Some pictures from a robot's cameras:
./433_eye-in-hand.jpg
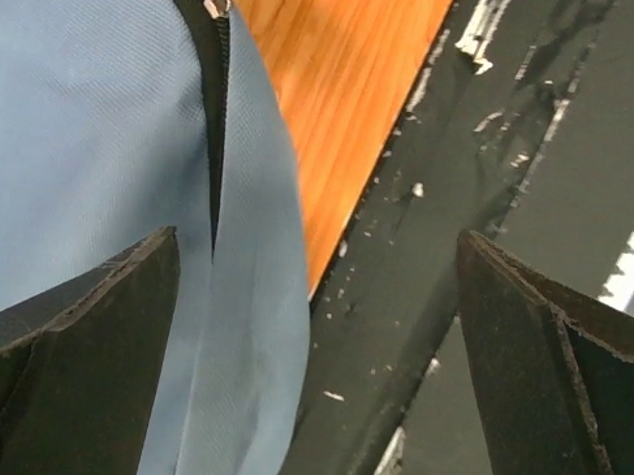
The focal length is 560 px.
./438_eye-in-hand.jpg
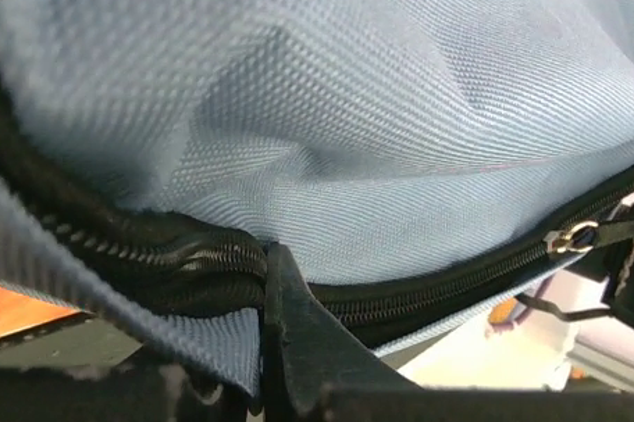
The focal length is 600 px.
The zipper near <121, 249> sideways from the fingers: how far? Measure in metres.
0.018 m left

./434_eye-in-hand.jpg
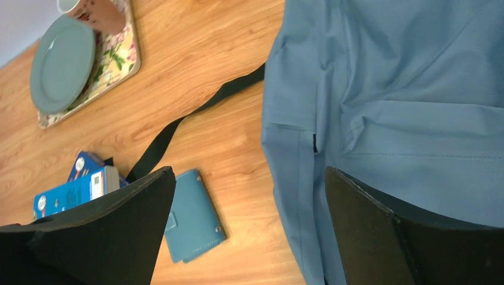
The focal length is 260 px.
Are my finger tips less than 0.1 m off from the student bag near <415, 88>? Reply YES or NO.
NO

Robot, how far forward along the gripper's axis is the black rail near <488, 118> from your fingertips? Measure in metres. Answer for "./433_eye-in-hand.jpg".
0.098 m

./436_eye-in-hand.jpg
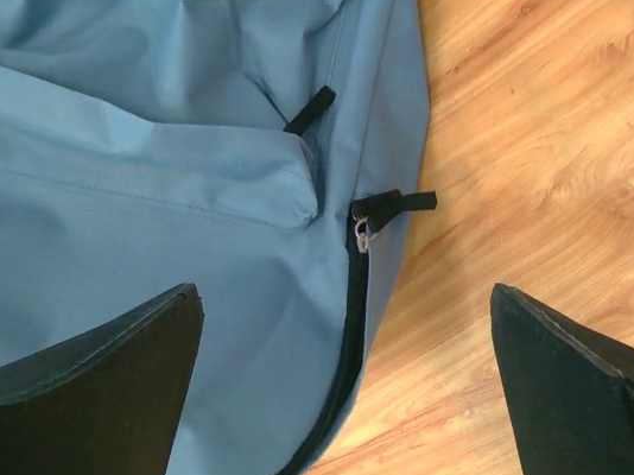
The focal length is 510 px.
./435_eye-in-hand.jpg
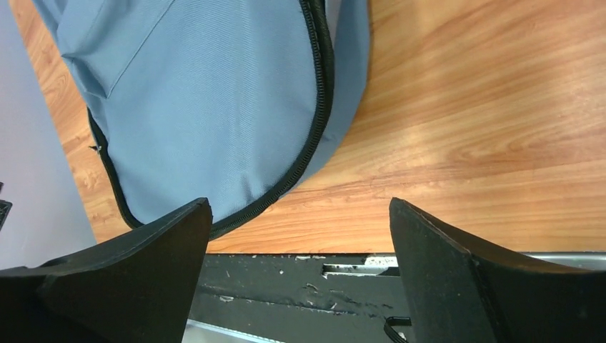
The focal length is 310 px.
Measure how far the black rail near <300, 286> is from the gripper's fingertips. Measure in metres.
0.228 m

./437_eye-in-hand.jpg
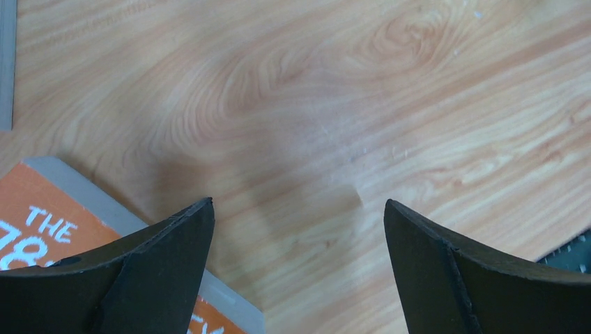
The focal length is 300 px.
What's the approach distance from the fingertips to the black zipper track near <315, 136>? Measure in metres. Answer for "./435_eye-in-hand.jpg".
0.052 m

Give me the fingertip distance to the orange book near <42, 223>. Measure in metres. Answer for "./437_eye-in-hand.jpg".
0.106 m

